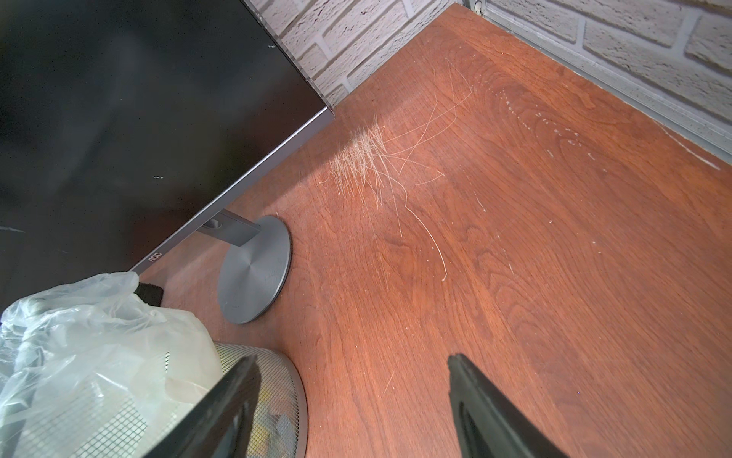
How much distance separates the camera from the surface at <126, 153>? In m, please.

Roughly 0.227 metres

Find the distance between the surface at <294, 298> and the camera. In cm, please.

Roughly 41.2 centimetres

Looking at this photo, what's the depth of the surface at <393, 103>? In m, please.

Roughly 0.462 metres

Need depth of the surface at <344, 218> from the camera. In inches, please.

Roughly 16.5 inches

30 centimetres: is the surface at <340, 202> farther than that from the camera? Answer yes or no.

Yes

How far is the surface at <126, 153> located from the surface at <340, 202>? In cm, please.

Roughly 27.6 centimetres

